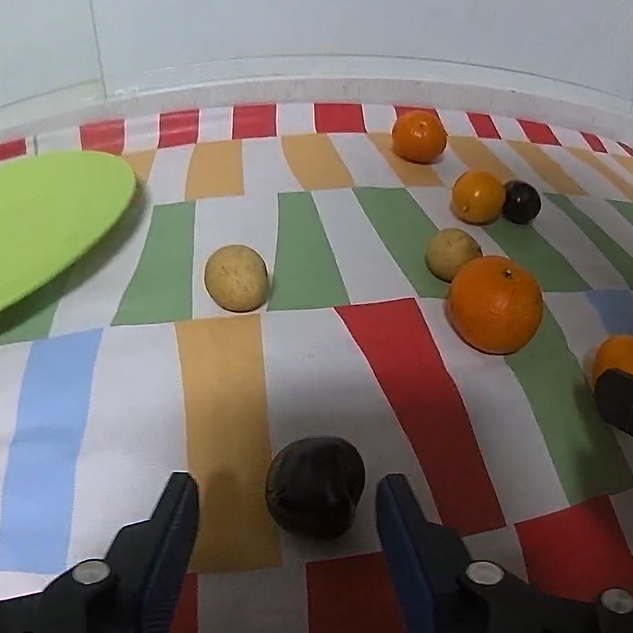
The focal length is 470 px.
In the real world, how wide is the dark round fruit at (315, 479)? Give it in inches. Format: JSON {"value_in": 1.0}
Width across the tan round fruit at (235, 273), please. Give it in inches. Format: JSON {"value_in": 1.1}
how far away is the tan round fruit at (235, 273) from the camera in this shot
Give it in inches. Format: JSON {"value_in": 7.5}
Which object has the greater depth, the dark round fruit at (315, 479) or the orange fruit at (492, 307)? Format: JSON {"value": "orange fruit"}
